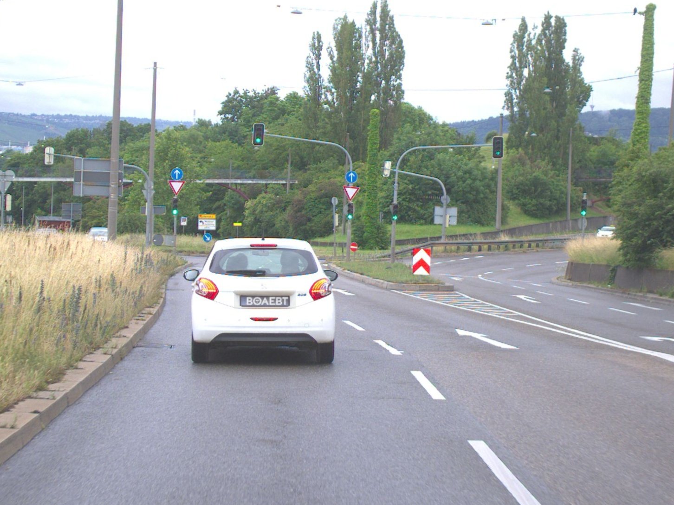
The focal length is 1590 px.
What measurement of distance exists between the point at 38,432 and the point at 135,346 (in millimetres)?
8230

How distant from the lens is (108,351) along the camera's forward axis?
18384 mm

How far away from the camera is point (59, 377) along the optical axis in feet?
47.2

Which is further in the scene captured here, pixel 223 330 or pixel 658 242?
pixel 658 242

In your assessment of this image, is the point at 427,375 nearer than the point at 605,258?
Yes

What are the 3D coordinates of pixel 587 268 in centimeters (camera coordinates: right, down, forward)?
(1093, 71, 6958)

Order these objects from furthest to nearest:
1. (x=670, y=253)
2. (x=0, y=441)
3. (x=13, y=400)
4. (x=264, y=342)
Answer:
1. (x=670, y=253)
2. (x=264, y=342)
3. (x=13, y=400)
4. (x=0, y=441)

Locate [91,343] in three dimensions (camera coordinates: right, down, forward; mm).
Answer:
(-2475, 917, 16008)

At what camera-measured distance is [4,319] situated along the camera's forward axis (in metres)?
17.1

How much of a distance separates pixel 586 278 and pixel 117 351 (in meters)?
53.5

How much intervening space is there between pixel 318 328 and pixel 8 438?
7.09 m

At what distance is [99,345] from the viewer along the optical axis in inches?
715

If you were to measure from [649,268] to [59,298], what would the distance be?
1516 inches

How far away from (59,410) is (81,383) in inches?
89.4

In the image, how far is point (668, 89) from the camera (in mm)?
67626

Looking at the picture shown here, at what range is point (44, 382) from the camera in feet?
44.5

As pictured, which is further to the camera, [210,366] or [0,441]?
[210,366]

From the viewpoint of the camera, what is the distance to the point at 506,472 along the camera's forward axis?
1045 centimetres

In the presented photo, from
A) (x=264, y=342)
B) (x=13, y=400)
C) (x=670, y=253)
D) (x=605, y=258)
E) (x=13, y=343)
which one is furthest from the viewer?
(x=605, y=258)

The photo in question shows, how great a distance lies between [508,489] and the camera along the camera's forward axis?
31.8ft

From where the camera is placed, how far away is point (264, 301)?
17.4 metres

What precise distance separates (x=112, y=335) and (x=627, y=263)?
146 feet

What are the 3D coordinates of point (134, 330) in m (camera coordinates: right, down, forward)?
(-2.85, 1.10, 22.31)
